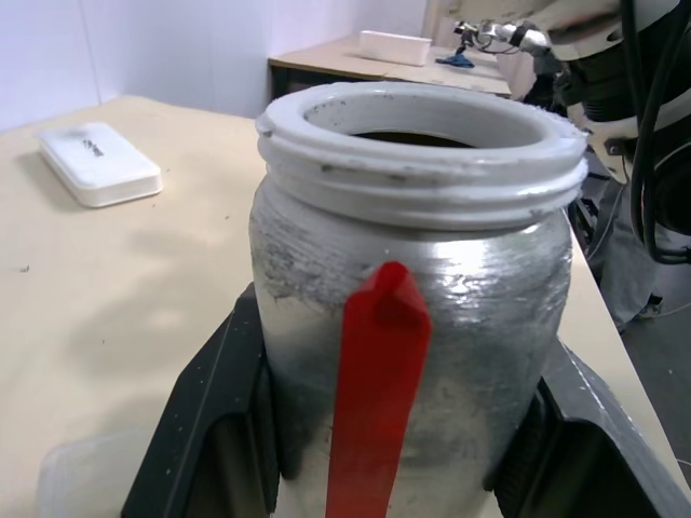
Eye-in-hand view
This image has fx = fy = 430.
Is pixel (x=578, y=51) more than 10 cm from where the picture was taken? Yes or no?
Yes.
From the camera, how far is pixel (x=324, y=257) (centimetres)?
Roughly 5.5 cm.
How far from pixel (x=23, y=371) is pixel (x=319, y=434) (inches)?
Roughly 9.3 in.
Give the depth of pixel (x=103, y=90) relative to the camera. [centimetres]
Roughly 62.9 cm.
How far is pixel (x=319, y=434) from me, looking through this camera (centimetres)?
Roughly 6.0 cm.
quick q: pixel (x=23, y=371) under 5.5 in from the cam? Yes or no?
No.
